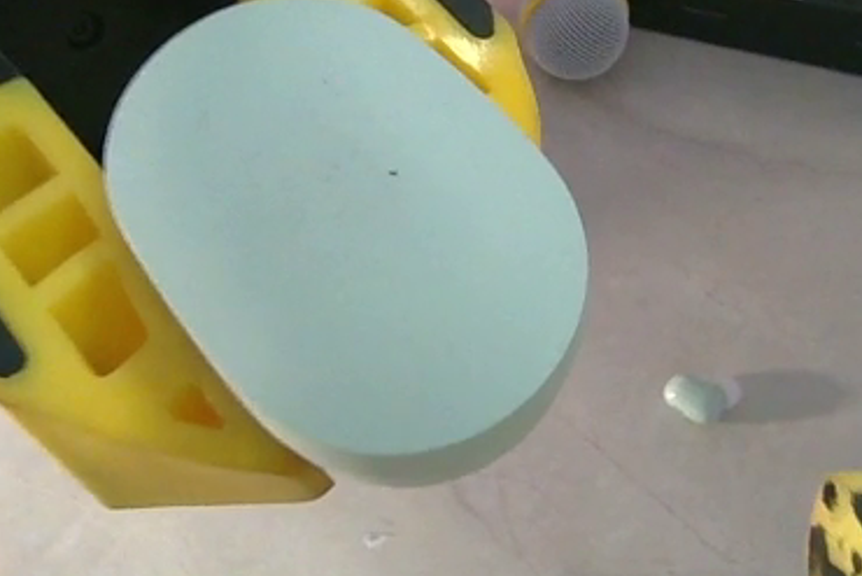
From the fingertips, the distance to the pale mint charging case @ (x=345, y=236) comes to 3 centimetres.
